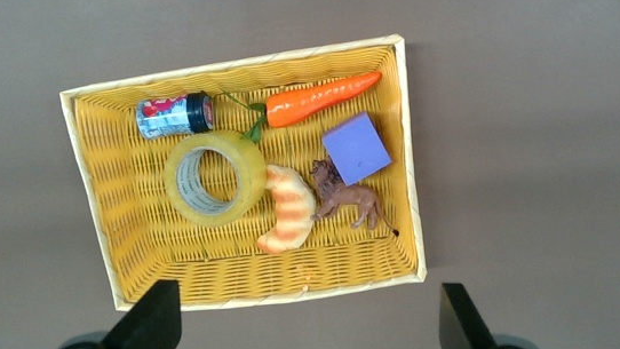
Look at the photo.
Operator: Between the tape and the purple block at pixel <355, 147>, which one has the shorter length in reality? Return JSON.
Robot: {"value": "purple block"}
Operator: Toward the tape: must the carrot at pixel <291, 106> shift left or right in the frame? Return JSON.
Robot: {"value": "left"}
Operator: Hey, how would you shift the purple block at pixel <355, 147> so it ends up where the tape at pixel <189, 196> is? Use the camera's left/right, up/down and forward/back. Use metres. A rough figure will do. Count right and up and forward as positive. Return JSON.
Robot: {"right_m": -0.20, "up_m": -0.06, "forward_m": 0.03}
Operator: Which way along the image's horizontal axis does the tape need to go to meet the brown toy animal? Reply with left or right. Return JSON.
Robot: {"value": "right"}
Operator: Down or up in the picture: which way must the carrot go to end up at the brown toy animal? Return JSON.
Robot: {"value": "down"}
